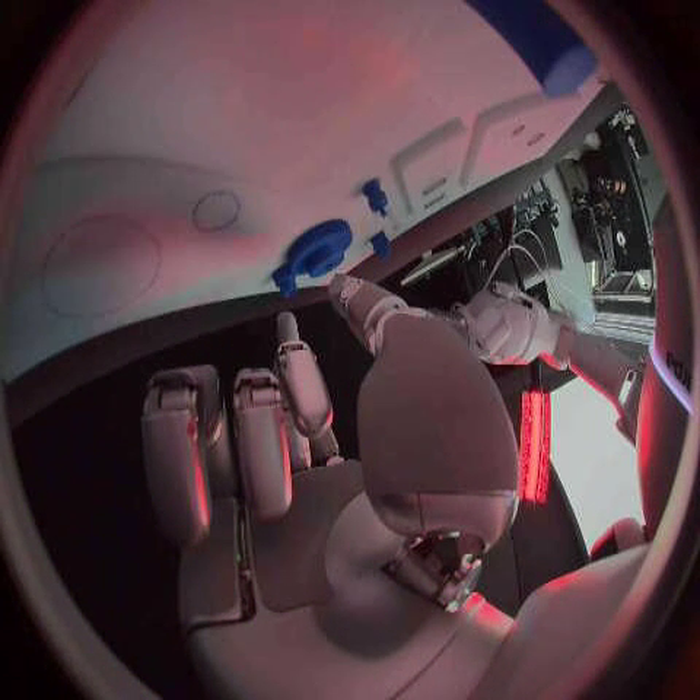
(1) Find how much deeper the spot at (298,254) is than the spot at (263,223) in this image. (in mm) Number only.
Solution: 42
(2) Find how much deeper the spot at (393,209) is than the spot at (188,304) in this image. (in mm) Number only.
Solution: 49
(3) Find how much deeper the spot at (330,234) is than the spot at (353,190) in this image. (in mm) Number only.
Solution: 21
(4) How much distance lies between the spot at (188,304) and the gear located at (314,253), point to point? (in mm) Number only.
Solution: 110
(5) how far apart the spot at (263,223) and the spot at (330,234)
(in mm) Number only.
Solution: 54
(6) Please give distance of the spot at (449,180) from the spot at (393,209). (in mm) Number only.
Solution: 62
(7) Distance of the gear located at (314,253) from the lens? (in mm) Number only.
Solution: 158
